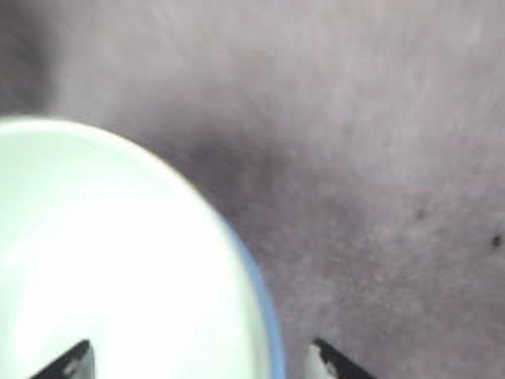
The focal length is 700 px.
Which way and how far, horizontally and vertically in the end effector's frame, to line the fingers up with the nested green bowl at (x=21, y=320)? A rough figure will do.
The in-plane displacement from the gripper axis to the nested green bowl at (x=21, y=320) amounts to 0.06 metres left and 0.05 metres down.

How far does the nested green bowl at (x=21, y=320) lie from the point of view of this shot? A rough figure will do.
The camera is 0.24 metres from the nested green bowl at (x=21, y=320).

